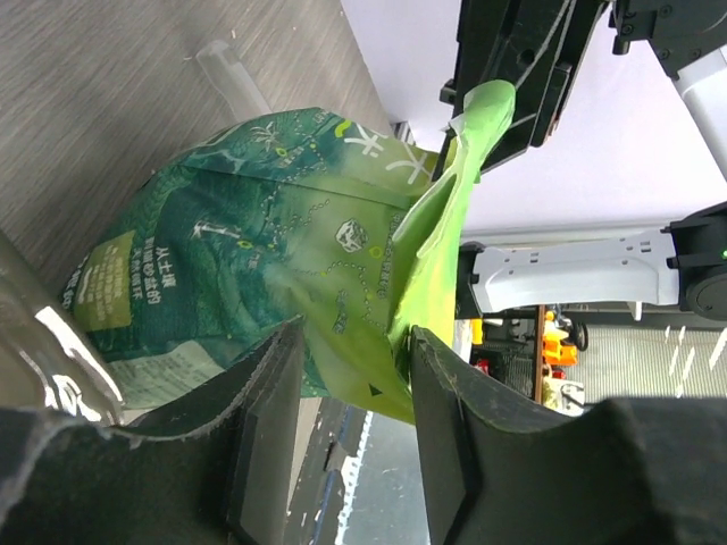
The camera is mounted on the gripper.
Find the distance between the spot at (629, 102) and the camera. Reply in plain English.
It's roughly 23 inches from the lens.
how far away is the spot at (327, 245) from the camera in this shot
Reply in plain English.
I'd estimate 7 inches.
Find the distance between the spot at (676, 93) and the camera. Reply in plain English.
The camera is 22 inches from the spot at (676, 93).
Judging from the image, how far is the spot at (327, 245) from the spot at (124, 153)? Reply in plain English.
Roughly 7 inches.
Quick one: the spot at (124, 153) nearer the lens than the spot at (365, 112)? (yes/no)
yes
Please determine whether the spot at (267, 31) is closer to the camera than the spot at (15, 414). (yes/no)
no
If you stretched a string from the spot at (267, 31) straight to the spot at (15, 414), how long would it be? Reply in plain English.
Looks like 18 inches.
